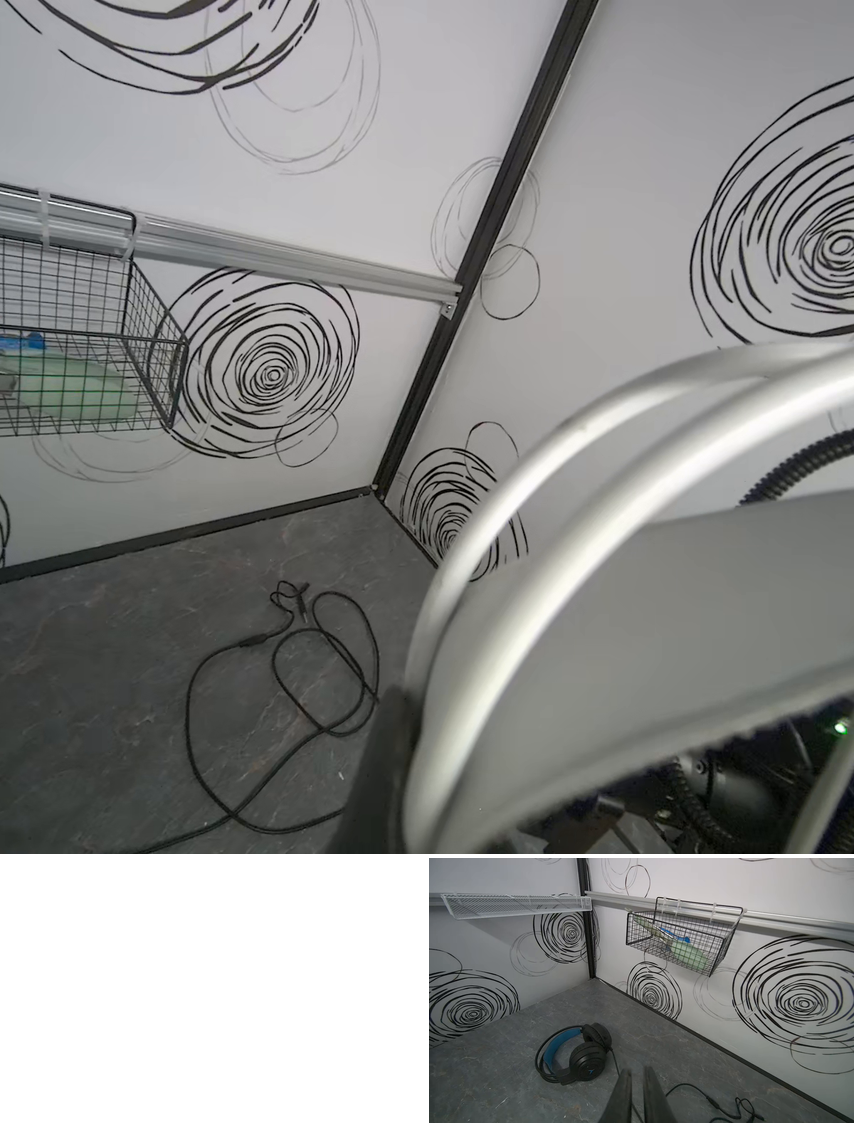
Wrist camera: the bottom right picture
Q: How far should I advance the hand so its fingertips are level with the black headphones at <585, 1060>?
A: 20.4 centimeters.
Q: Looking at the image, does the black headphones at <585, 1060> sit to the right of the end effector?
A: No.
